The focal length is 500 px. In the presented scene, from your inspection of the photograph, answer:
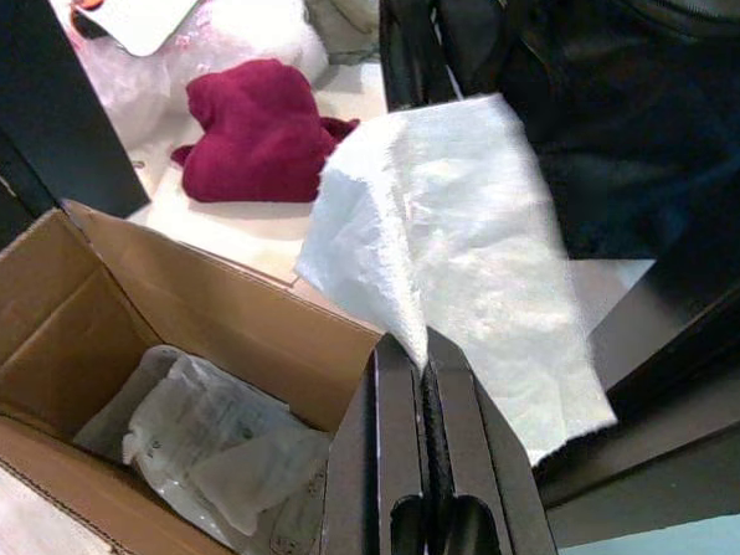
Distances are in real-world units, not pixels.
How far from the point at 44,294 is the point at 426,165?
0.459 metres

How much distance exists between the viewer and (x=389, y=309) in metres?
0.096

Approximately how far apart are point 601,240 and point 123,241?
0.405 meters

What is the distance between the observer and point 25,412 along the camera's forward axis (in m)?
0.501

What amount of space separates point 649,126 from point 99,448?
0.649m

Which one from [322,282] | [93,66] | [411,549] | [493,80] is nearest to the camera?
[411,549]

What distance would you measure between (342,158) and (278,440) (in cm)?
55.2

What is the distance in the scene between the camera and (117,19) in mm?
932

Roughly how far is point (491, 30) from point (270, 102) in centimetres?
53.3

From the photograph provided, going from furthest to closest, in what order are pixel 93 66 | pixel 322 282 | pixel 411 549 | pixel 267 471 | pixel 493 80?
pixel 93 66
pixel 267 471
pixel 493 80
pixel 322 282
pixel 411 549

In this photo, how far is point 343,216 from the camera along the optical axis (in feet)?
0.352

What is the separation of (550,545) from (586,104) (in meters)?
0.347

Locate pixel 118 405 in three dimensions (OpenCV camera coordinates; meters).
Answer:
(-0.310, 0.157, 0.616)

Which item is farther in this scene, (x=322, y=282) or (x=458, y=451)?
(x=322, y=282)

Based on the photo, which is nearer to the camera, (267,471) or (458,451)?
(458,451)

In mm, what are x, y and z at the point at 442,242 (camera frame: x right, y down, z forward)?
(18, -9, 129)

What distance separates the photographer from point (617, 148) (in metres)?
0.353

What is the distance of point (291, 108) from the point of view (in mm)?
885

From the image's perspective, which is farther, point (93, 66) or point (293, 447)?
point (93, 66)

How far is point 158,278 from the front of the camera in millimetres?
459

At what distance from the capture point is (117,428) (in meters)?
0.612

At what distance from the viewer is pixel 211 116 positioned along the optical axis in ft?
3.040

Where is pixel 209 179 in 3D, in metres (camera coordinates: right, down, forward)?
(-0.295, -0.180, 0.918)
